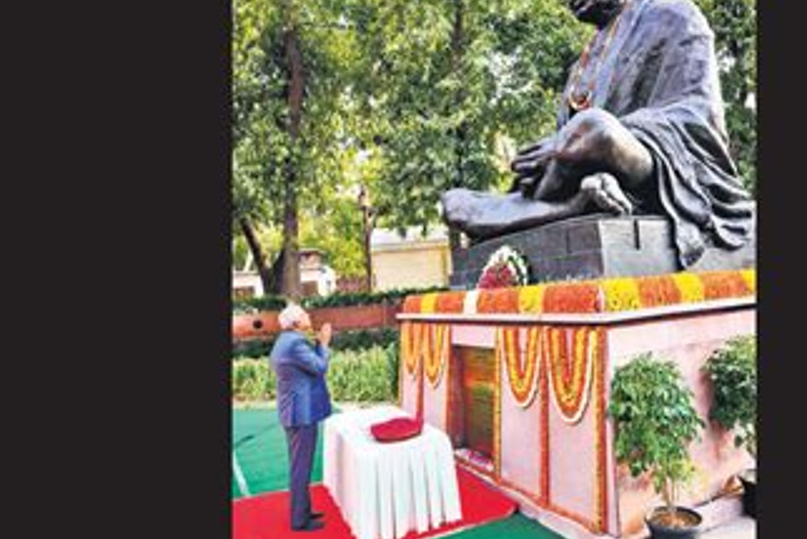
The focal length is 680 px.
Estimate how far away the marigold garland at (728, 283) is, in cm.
426.2
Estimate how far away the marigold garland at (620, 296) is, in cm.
362.9
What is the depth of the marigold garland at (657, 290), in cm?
382.8
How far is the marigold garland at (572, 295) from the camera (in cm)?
374.6
